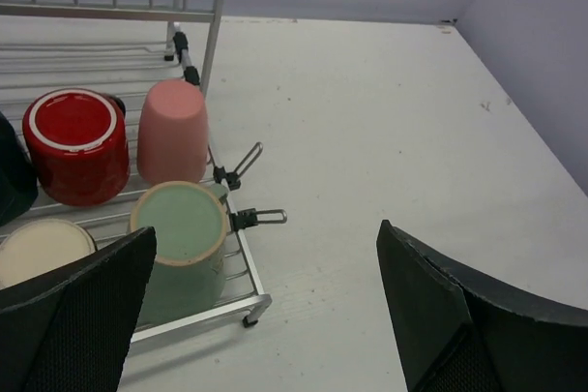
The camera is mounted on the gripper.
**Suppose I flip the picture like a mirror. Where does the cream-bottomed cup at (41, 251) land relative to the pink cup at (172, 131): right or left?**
Right.

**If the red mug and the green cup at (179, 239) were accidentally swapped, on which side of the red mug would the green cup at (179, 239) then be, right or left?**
Left.

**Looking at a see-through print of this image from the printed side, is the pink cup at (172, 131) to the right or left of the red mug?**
Right.

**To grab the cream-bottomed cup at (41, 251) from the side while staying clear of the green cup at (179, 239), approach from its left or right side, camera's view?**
Left.

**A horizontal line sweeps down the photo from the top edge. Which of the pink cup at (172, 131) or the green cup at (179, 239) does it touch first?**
The pink cup.

